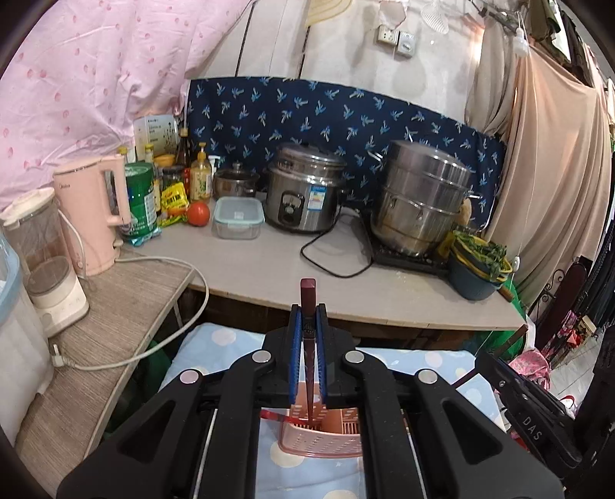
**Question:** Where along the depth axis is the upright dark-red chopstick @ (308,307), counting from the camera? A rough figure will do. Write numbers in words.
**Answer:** one hundred eighteen millimetres

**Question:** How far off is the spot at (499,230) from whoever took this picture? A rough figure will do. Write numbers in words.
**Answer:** eight hundred twenty-five millimetres

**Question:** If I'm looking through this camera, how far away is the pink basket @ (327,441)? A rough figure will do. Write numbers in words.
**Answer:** one hundred ninety-nine millimetres

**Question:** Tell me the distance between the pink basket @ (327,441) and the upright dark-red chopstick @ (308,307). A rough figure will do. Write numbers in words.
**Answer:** two hundred four millimetres

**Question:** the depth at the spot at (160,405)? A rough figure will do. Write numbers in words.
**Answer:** fifty millimetres

